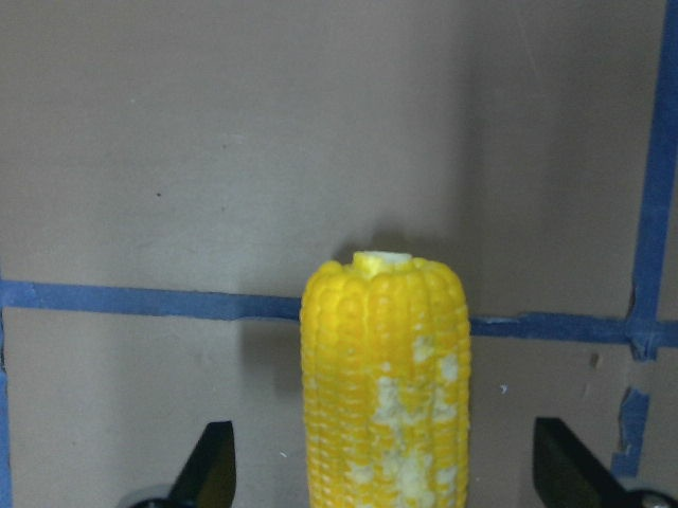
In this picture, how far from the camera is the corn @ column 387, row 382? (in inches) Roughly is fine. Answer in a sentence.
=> The corn @ column 387, row 382 appears at a camera distance of 5 inches.
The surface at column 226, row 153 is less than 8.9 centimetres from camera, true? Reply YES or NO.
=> NO
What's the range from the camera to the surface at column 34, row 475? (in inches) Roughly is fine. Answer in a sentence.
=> Seen from the camera, the surface at column 34, row 475 lies at a depth of 8 inches.
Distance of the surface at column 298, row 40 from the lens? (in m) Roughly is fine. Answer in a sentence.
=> The distance from the camera to the surface at column 298, row 40 is 0.16 metres.
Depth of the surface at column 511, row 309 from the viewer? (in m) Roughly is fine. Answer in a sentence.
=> The camera is separated from the surface at column 511, row 309 by 0.17 metres.
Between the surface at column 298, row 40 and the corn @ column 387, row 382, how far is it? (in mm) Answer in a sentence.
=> The corn @ column 387, row 382 and the surface at column 298, row 40 sit about 114 millimetres from each other.
